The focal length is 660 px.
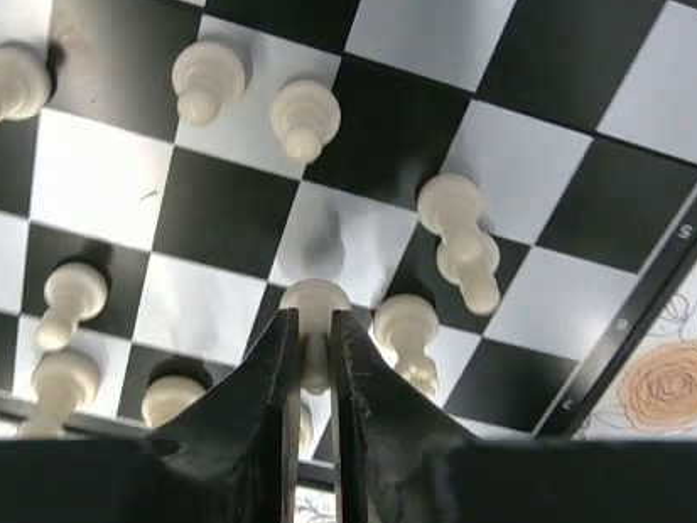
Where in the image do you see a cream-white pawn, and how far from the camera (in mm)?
(316, 311), 155 mm

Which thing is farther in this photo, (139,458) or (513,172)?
(513,172)

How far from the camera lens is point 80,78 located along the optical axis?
0.15m

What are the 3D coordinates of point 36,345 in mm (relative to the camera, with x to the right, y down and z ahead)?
(-90, 24, 186)

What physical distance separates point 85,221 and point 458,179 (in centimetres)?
9.4

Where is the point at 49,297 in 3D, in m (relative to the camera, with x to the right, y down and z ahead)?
(-0.078, 0.010, 0.169)

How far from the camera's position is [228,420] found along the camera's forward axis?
8.5 cm

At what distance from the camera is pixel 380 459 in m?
0.07

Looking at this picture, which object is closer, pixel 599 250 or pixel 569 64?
pixel 569 64

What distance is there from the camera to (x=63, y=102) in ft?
0.49

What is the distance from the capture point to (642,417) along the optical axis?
234 mm

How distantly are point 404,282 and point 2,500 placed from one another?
151 mm

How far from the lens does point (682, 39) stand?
0.15 meters

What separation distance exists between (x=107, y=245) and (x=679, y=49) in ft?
0.47

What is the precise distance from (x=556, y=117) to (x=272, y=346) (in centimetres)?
8.7

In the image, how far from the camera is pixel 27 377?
0.19 meters

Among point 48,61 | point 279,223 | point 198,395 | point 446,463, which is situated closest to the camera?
point 446,463

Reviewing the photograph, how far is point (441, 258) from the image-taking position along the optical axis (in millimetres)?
171
